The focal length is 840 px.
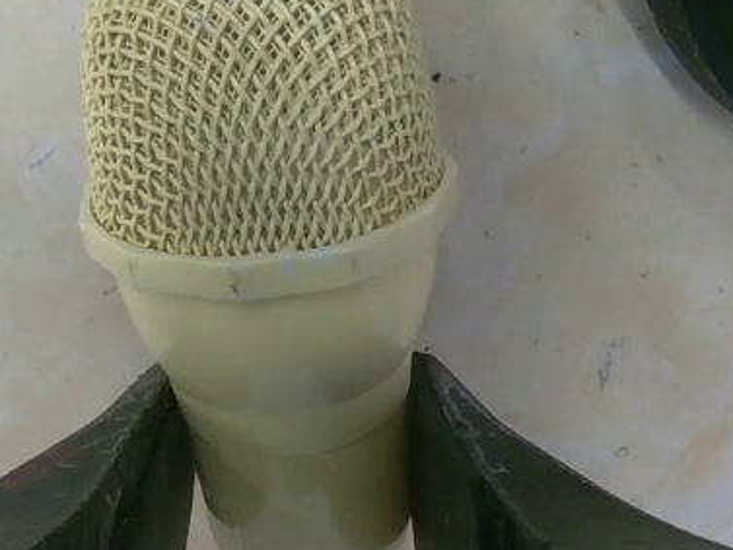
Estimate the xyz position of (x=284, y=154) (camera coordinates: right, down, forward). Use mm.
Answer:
(-10, -15, 102)

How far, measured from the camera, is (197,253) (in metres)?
0.104

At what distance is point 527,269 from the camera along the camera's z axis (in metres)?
0.152

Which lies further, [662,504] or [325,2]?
[662,504]

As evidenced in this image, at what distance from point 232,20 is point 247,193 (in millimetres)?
21

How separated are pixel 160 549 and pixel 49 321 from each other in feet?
0.167

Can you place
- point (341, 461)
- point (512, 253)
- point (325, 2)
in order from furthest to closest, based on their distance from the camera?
point (512, 253)
point (341, 461)
point (325, 2)

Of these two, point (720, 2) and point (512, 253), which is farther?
point (512, 253)

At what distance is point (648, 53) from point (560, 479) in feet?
0.252

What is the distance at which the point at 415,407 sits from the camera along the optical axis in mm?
135

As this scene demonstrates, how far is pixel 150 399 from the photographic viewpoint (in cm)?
11.8

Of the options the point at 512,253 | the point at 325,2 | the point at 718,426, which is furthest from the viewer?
the point at 718,426

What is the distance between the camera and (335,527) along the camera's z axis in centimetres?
13.3

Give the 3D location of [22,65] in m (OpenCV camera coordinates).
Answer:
(-0.053, -0.032, 0.127)

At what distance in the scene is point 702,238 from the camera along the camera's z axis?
153 millimetres

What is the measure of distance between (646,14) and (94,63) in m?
0.086

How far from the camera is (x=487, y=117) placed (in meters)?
0.139

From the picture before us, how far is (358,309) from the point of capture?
11.1cm

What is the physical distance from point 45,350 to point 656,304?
0.366 ft

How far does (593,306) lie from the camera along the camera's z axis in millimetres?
157

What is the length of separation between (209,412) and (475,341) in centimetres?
5.6

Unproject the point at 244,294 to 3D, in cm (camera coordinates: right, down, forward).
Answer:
(-1.6, 0.2, 10.5)
